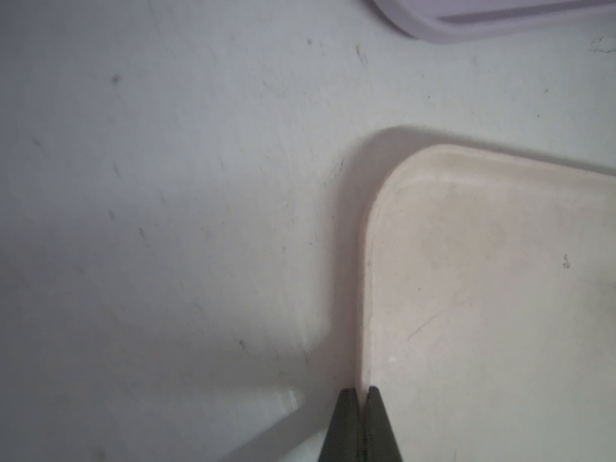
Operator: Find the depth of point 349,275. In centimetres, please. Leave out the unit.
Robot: 9.5
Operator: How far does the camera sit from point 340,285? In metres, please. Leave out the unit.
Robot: 0.095
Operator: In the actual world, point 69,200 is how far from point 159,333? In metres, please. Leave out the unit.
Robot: 0.040
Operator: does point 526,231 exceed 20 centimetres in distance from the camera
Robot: no
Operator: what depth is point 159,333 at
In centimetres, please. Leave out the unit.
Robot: 8.0
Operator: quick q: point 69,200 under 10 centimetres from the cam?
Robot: yes
